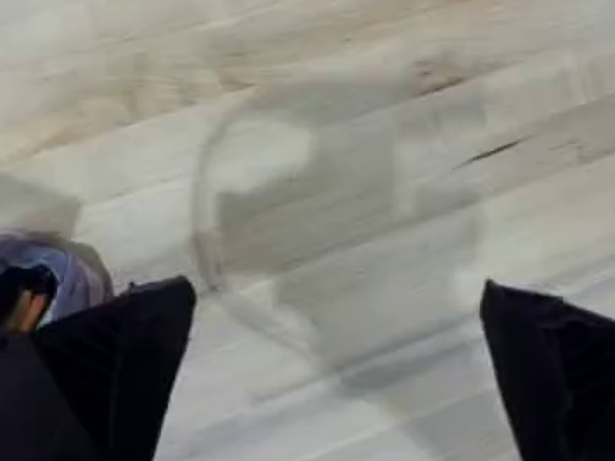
How far away does the point at [520, 51] sit from the point where this was shot?
0.486 metres.
Guess how far the point at [215, 401] is from the lens.
0.478 metres.
How far is the point at [245, 104] from where the picture was taken?
0.469 metres.
